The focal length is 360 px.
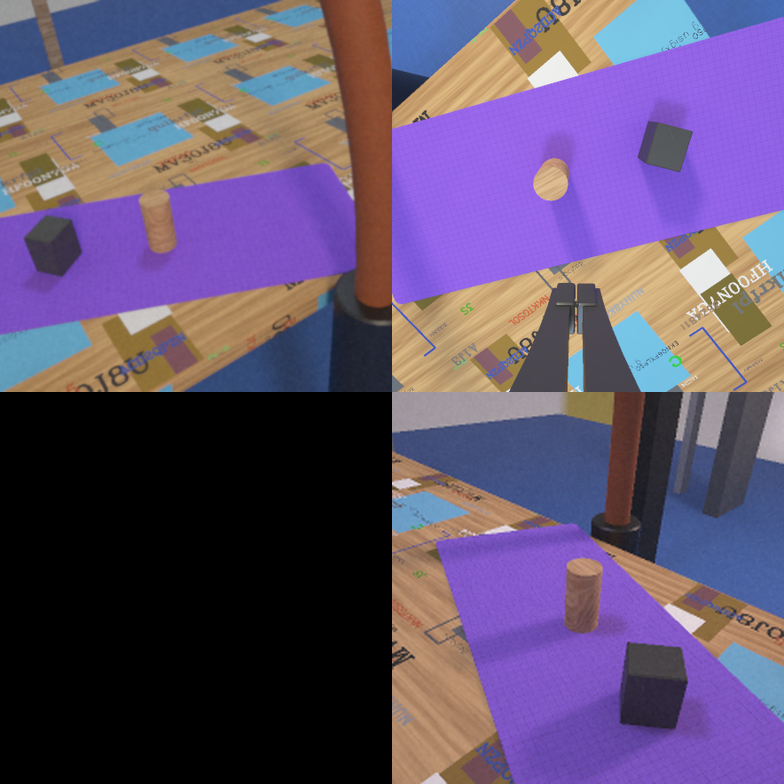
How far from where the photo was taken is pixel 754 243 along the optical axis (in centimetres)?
53.0

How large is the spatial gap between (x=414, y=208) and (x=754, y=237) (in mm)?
485

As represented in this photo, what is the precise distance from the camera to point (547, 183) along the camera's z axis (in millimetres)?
420

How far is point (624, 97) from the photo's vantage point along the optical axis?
47.7 centimetres

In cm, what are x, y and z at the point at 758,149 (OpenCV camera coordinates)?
(22.9, -6.3, 49.8)

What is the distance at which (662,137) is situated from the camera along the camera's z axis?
1.405 ft

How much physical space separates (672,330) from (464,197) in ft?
1.207

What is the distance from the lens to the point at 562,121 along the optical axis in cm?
48.1

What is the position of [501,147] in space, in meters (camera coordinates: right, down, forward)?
(-0.118, -0.066, 0.487)

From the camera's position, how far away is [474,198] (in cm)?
50.1

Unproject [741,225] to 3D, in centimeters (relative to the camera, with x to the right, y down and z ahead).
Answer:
(21.7, 4.1, 52.4)

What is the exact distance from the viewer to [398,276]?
524 mm

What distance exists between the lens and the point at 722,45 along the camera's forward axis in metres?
0.467

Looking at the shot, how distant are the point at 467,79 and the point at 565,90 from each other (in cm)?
13.1

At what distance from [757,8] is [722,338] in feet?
3.474

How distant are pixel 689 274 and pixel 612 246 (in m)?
0.122

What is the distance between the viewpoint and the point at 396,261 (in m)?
0.519
